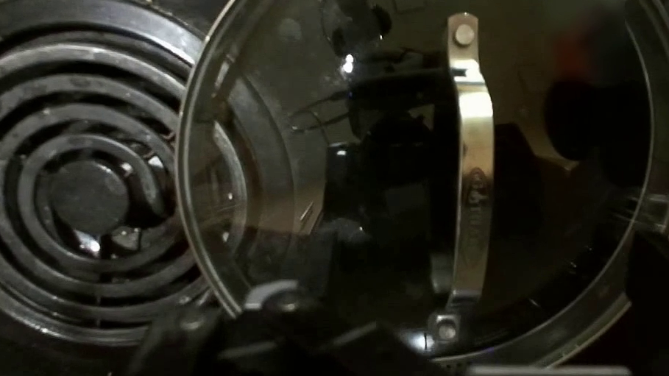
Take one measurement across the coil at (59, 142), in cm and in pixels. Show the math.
Real size ≈ 15.0 cm
Edge pixels: (50, 32), (76, 340)
Size in pixels = √((76 - 50)² + (340 - 32)²) = 309 px
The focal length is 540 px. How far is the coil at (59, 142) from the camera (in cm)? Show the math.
Distance from the camera = focal length · real size / size in pixels = 540 · 15.0 / 309 = 26.2 cm
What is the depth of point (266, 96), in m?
0.237
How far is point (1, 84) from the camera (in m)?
0.231
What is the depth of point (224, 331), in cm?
11.0
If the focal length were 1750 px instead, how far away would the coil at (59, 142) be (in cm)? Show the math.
Distance from the camera = focal length · real size / size in pixels = 1750 · 15.0 / 309 = 85.0 cm
